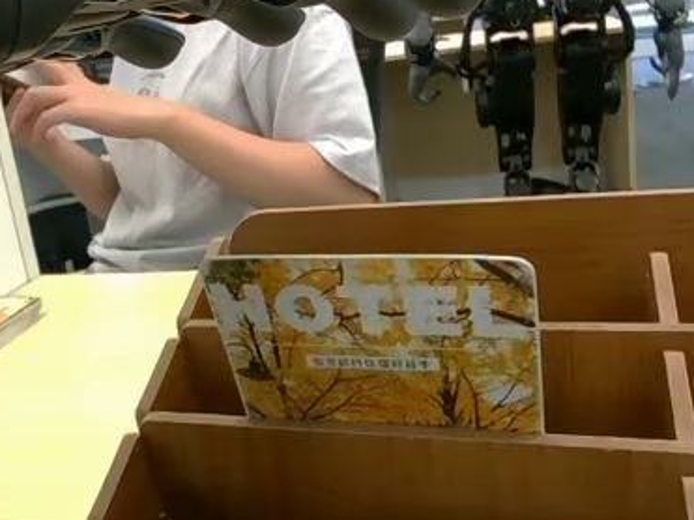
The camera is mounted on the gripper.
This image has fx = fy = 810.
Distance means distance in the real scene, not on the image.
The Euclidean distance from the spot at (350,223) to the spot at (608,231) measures 0.054 meters.
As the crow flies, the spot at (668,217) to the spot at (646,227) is 0.005 meters.
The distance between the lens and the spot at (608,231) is 0.171 meters.
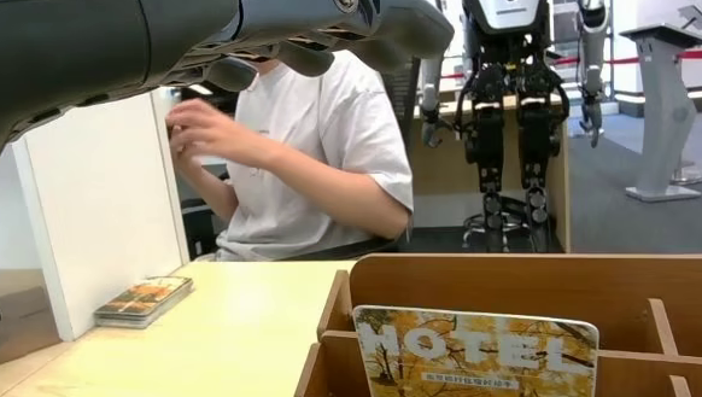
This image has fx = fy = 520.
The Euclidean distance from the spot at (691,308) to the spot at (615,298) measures 0.020 meters.
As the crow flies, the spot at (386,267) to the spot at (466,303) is 0.029 meters.
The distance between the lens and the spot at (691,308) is 0.159 meters.
